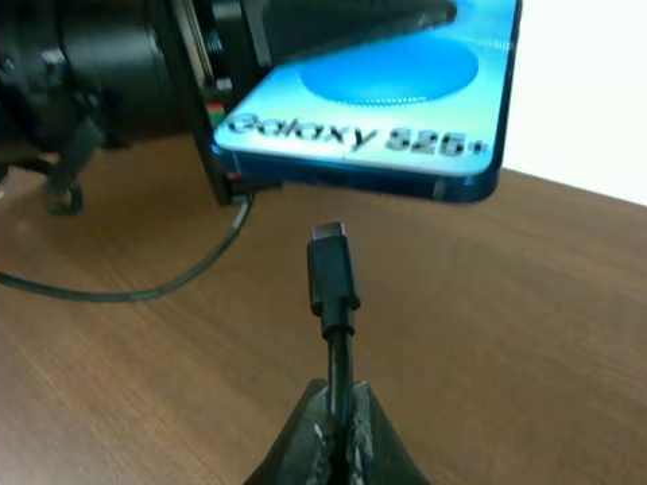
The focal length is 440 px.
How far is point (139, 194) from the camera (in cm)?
64.0
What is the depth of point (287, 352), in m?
0.408
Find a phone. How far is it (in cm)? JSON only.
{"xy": [378, 116], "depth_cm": 11.9}
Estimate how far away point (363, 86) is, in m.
0.131
